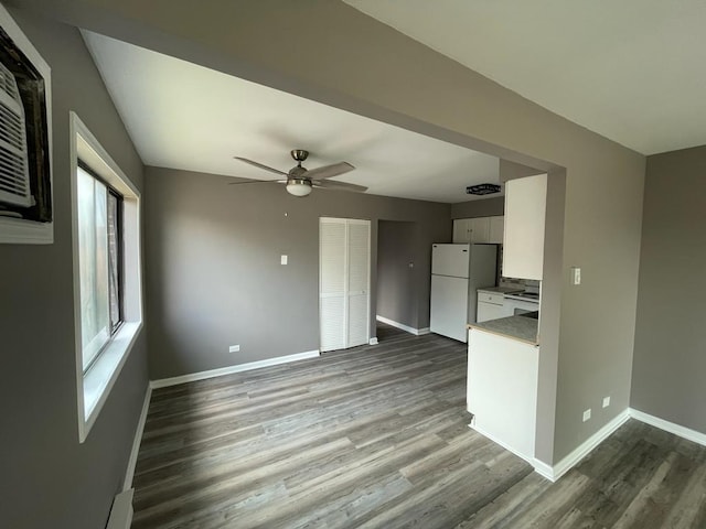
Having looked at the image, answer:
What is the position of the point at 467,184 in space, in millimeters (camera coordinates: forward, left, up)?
(3725, -1469, 1029)

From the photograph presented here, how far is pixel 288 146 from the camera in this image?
2385mm

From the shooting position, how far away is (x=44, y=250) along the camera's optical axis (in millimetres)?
833

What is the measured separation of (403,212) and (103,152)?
4007mm

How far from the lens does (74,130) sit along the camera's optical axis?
1.03 meters

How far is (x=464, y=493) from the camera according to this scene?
73.5 inches

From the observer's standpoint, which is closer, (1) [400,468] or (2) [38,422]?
(2) [38,422]

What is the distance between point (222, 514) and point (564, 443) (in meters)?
2.31

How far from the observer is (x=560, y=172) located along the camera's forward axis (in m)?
1.86

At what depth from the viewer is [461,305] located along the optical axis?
4629mm

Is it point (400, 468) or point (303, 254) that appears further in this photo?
point (303, 254)

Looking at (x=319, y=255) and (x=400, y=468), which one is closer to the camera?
(x=400, y=468)

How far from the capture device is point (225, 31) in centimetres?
79

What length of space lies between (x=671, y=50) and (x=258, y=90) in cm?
190

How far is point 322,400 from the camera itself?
297cm

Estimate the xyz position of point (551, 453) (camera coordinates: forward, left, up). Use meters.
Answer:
(1.99, -1.36, -1.30)

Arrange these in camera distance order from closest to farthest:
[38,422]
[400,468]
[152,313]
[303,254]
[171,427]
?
[38,422] → [400,468] → [171,427] → [152,313] → [303,254]

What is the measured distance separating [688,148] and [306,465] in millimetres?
3858

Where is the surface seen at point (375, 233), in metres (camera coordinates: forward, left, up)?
(4.57, -0.36, 0.50)

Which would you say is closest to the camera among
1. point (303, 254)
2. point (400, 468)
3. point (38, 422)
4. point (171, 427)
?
point (38, 422)

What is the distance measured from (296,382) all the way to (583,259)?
2971 millimetres

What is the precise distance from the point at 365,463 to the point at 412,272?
355 cm

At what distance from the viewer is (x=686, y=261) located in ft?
7.79
